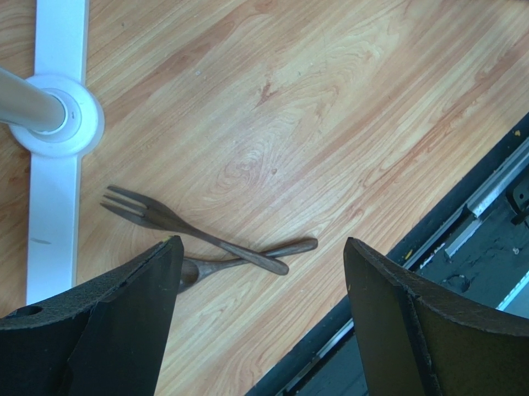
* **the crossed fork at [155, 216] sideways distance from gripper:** 9 centimeters to the left
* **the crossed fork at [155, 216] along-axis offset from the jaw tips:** 9 centimeters
